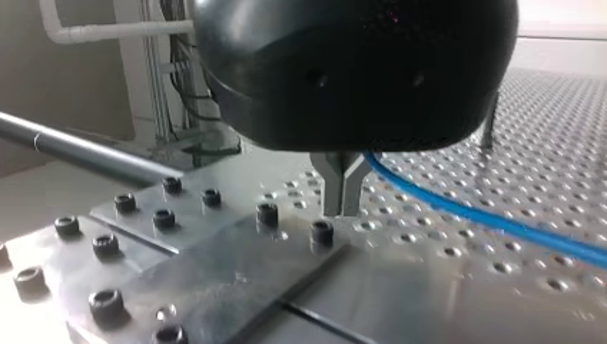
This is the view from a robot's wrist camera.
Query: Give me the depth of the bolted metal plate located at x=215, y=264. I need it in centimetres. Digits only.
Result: 16.7
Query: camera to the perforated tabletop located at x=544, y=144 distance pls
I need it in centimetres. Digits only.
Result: 33.4
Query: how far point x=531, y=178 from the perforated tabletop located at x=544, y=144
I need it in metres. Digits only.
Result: 0.084
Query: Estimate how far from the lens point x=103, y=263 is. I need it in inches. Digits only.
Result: 6.9
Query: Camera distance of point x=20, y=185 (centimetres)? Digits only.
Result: 197.8
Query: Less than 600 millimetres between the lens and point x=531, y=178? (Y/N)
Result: Y
